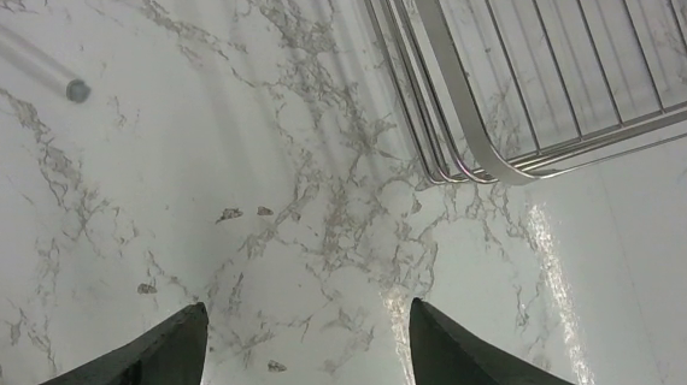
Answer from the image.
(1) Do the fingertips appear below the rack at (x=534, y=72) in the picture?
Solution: yes
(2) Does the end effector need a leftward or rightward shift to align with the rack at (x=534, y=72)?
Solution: right
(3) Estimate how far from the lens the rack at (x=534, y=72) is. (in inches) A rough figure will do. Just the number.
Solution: 12
